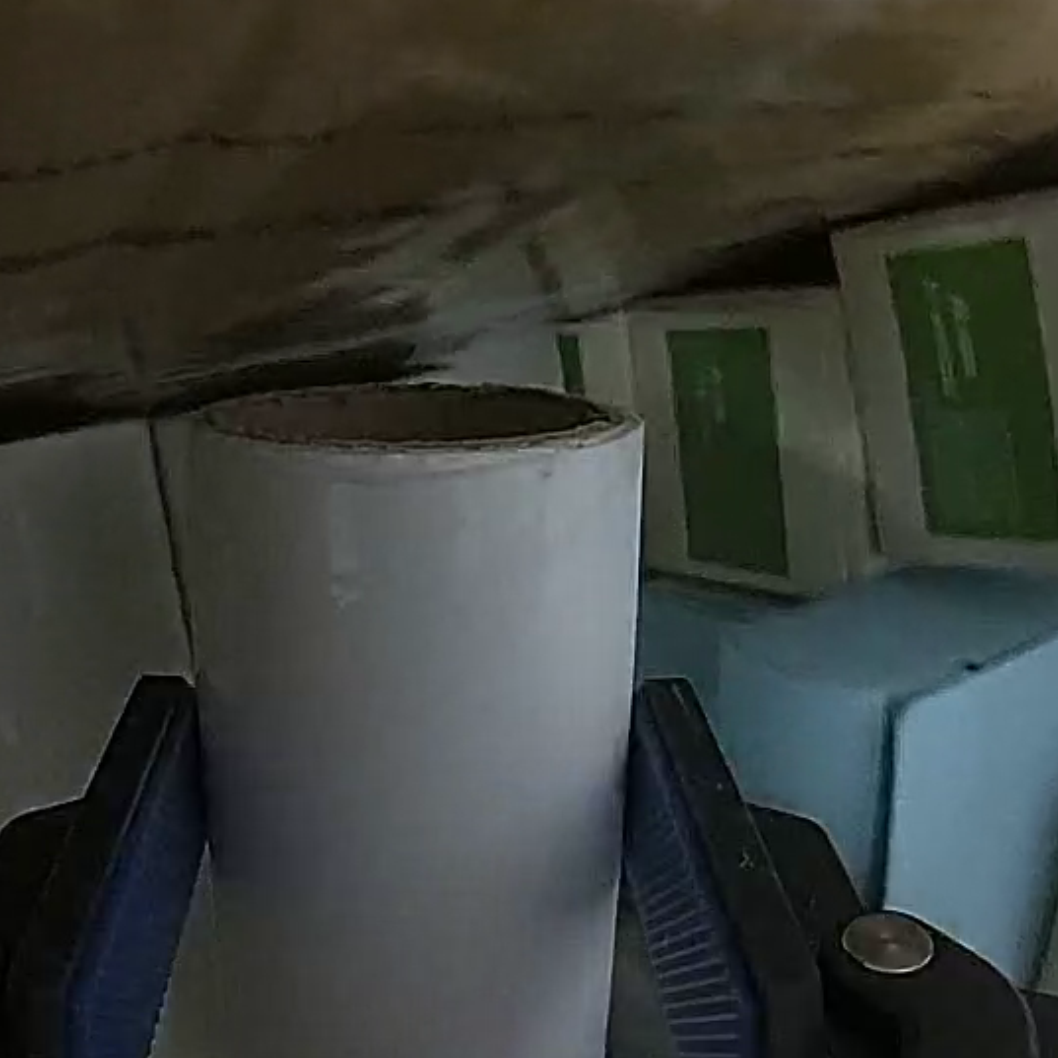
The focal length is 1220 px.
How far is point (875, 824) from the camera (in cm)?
13.5
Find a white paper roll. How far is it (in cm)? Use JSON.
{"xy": [406, 570], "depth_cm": 9.5}
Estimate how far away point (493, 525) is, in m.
0.096
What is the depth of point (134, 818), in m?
0.096
